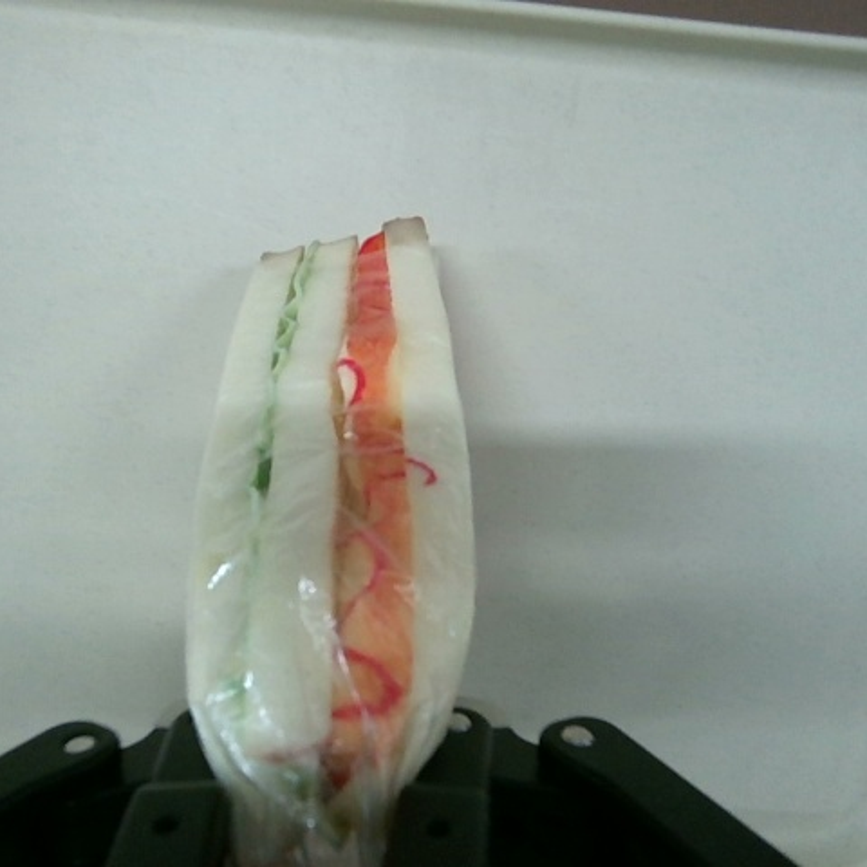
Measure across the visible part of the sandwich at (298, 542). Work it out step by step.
Real size ≈ 4.7 cm
Endpoints: (192, 542), (474, 542)
Size in pixels = 474 - 192 = 282 px
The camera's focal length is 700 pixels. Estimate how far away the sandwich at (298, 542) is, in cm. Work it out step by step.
Distance from the camera = focal length × real size / size in pixels = 700 × 4.7 / 282 = 11.7 cm
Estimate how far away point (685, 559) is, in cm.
23.0
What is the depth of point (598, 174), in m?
0.21
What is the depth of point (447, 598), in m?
0.11
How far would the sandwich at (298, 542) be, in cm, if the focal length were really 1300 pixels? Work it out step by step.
Distance from the camera = focal length × real size / size in pixels = 1300 × 4.7 / 282 = 21.7 cm
